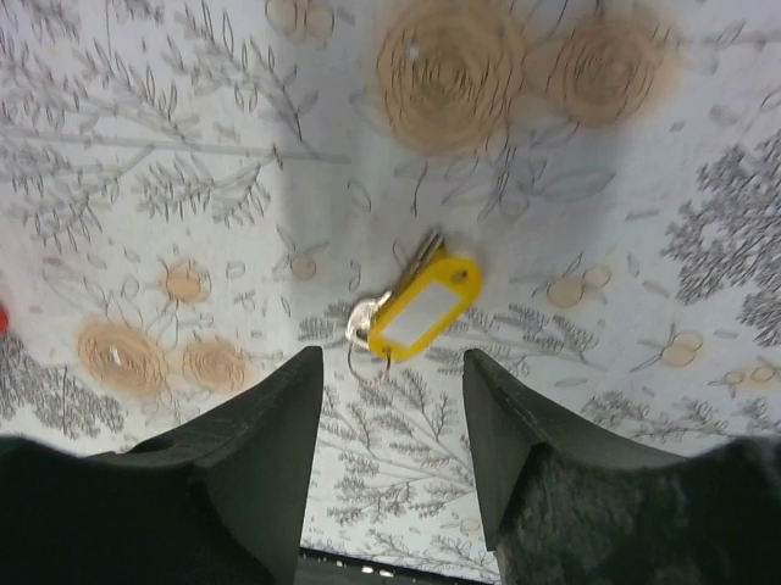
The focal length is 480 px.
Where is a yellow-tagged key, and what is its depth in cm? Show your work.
Location: (441, 285)
Edge pixels: (397, 287), (449, 324)
Span in pixels = √((449 - 397)² + (324 - 287)²) = 64 px
Physical span ≈ 2.3 cm
Distance = focal length × physical span / span in pixels = 480 × 2.3 / 64 = 17.2 cm
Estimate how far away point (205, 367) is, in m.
0.196
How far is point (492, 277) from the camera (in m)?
0.159
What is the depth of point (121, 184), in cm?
15.9
